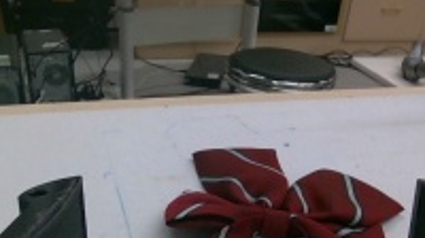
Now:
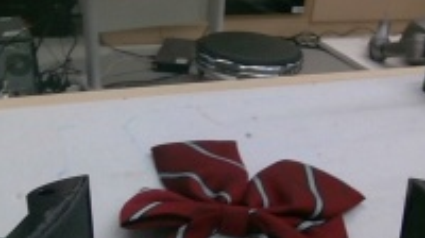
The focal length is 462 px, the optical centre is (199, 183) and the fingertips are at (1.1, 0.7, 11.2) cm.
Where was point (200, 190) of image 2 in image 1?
[241, 194]
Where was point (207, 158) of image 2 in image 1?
[247, 164]
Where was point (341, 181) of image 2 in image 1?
[380, 192]
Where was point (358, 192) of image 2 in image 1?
[397, 202]
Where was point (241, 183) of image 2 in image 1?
[281, 189]
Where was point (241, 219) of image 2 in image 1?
[281, 223]
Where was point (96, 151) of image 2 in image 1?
[140, 155]
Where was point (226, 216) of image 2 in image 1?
[267, 219]
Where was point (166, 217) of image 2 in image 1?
[210, 218]
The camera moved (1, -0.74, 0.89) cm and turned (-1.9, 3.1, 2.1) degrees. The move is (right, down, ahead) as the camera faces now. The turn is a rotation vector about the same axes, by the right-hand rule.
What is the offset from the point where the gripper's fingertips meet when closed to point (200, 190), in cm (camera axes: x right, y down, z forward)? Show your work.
In image 1: (241, 194)
Lens distortion: small
Without the rotation = (241, 194) rotated by (1.9, -3.1, -2.1) degrees = (216, 178)
Parallax in x = 216 − 200 = 16 px
Pixels from centre = 216 − 199 = 17 px
Depth = (focal length × move right − pixels from centre × move ahead) / parallax = (462 × 1 − 17 × 0.89) / 16 = (462 − 15.13) / 16 = 446.87 / 16 = 27.9 cm
Right of the camera = (x − centre x) × depth / focal length = (200 − 199) × 27.9 / 462 = 0.1 cm
Down from the camera = (y − centre y) × depth / focal length = (190 − 183) × 27.9 / 462 = 0.4 cm
From the fingertips = (right, down, depth) − fingertips = (0.1, 0.4, 27.9) − (1.1, 0.7, 11.2) = (-1.0, -0.3, 16.7) cm
Would the fingertips close on that exact spot? no
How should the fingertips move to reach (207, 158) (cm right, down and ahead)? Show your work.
In image 1: (247, 164)
Lens distortion: small
Without the rotation = (247, 164) rotated by (1.9, -3.1, -2.1) degrees = (221, 147)
Parallax in x = 221 − 207 = 14 px
Pixels from centre = 221 − 199 = 22 px
Depth = (focal length × move right − pixels from centre × move ahead) / parallax = (462 × 1 − 22 × 0.89) / 14 = (462 − 19.58) / 14 = 442.42 / 14 = 31.6 cm
Right of the camera = (x − centre x) × depth / focal length = (207 − 199) × 31.6 / 462 = 0.5 cm
Down from the camera = (y − centre y) × depth / focal length = (158 − 183) × 31.6 / 462 = -1.7 cm
From the fingertips = (right, down, depth) − fingertips = (0.5, -1.7, 31.6) − (1.1, 0.7, 11.2) = (-0.6, -2.4, 20.4) cm
Would the fingertips close on that exact spot? no
